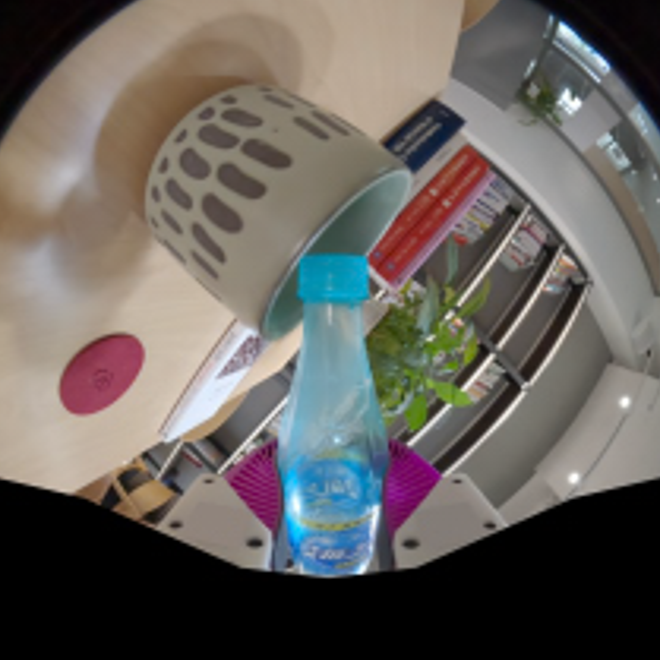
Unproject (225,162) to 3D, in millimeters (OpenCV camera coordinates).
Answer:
(-32, -51, 69)

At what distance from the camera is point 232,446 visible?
2.29 m

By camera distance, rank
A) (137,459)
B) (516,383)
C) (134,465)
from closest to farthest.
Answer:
(134,465)
(137,459)
(516,383)

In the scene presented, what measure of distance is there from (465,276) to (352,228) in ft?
6.63

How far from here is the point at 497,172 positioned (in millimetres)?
1495

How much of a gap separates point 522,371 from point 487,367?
418 millimetres

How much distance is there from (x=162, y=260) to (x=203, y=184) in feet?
0.31

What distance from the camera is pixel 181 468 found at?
2.42 m

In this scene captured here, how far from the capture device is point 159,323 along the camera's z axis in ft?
0.60

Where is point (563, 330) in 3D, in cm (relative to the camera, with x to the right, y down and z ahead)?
(177.5, 0.5, 151.3)

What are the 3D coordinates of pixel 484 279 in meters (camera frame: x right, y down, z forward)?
(1.171, -0.380, 1.831)

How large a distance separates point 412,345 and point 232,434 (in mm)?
2323

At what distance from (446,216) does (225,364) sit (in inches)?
12.75

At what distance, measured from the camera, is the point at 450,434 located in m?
1.95

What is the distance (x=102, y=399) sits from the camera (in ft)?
0.52

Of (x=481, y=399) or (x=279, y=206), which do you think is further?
(x=481, y=399)

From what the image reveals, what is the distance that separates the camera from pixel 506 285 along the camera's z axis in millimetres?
1812

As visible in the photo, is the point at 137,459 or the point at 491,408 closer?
the point at 137,459

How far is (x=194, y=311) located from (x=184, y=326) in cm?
1.8

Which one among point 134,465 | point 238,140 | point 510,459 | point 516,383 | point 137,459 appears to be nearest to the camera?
point 238,140

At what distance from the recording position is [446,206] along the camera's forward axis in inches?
10.46

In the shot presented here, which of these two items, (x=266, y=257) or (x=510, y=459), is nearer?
(x=266, y=257)

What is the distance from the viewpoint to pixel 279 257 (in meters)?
0.07
